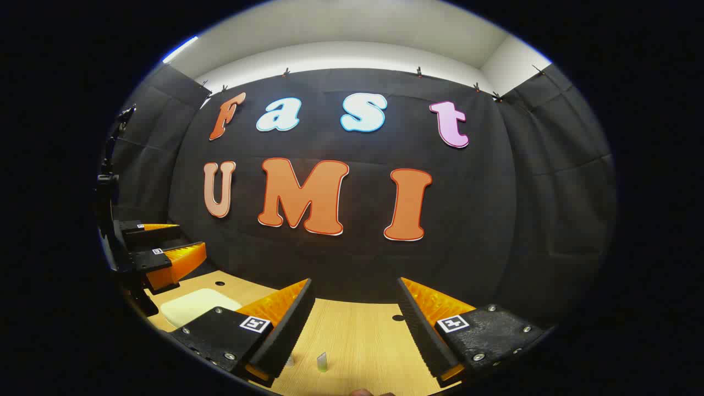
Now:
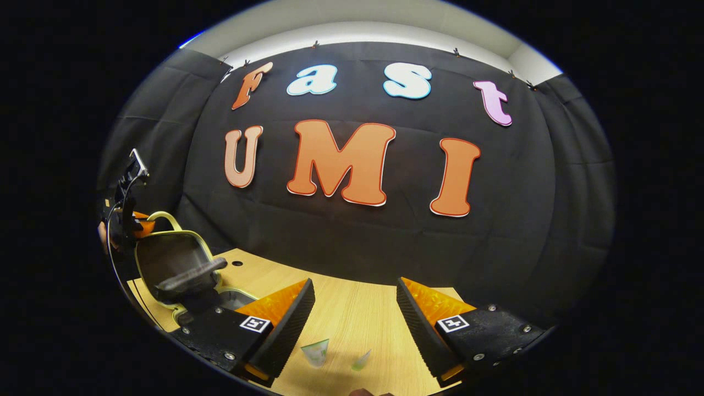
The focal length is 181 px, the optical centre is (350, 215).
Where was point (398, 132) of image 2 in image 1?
[351, 167]
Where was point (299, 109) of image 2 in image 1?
[266, 145]
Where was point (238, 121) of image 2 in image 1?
[215, 152]
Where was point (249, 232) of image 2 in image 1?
[228, 257]
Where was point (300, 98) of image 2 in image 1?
[267, 134]
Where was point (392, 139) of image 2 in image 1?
[346, 174]
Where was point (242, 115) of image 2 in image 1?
[218, 146]
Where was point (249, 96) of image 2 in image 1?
[225, 128]
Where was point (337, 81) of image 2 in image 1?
[300, 117]
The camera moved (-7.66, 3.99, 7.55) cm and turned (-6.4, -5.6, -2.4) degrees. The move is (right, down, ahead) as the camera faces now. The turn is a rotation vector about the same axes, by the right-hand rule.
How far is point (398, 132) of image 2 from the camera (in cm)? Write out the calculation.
Match in image 1: (351, 167)
Lens distortion: too large to triangulate
Estimated depth ≈ 49.6 cm
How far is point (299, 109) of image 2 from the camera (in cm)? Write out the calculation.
Match in image 1: (266, 145)
Lens distortion: too large to triangulate
Estimated depth ≈ 54.3 cm
